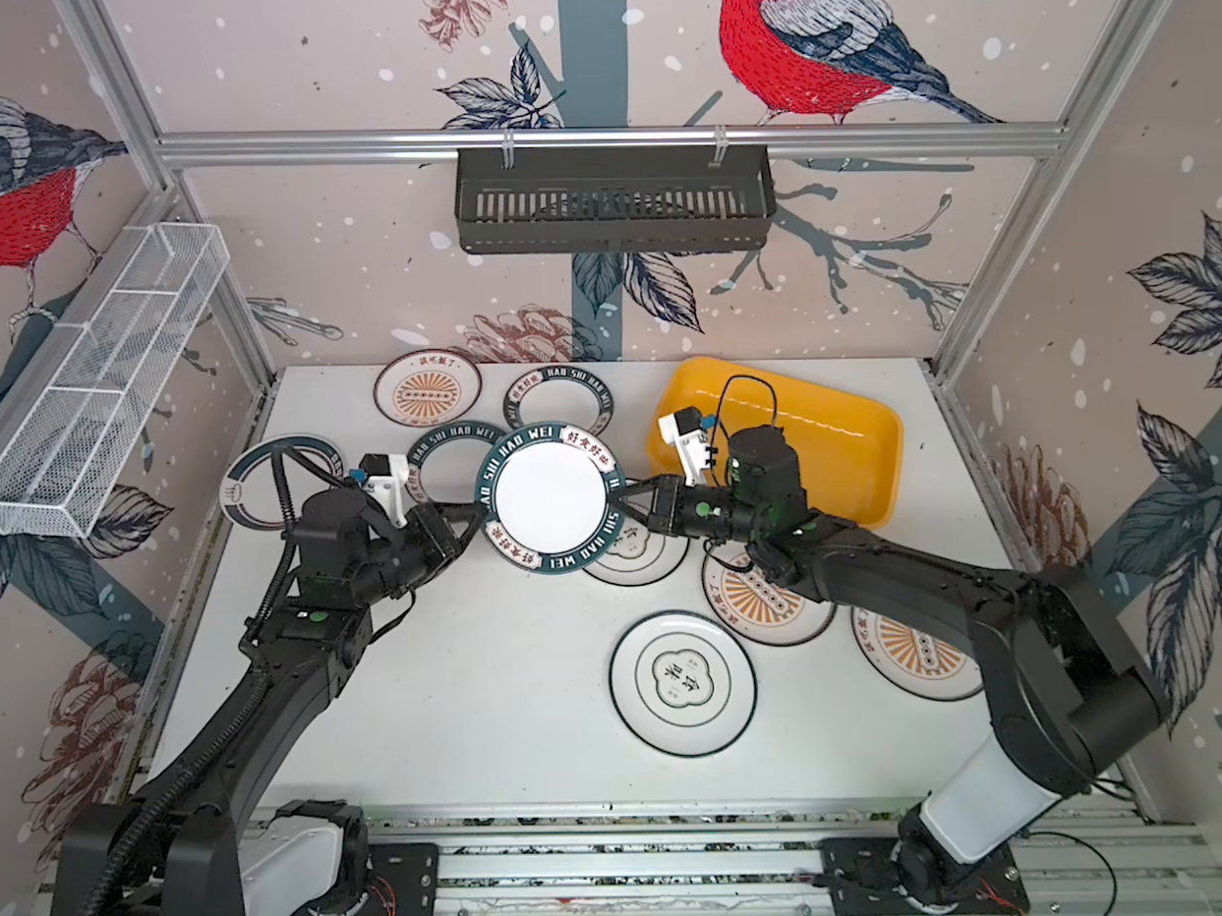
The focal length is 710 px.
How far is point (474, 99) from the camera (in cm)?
93.0
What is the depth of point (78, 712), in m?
0.813
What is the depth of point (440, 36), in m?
0.875
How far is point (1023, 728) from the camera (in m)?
0.475
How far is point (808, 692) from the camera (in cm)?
87.0
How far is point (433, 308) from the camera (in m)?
1.175
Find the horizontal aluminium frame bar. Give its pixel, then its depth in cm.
(166, 137), 93.5 cm
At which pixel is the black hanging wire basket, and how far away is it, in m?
(510, 204), 0.946 m
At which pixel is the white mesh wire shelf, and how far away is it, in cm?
(56, 473), 70.6 cm
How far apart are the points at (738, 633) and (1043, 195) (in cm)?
73.6
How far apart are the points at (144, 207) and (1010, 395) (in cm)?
127.0
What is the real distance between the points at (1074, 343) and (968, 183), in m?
0.262
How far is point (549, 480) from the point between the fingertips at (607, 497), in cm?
7.2
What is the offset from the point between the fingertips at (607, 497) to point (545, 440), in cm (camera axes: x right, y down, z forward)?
-7.4, -6.8, 0.7
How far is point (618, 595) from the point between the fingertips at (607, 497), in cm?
17.8
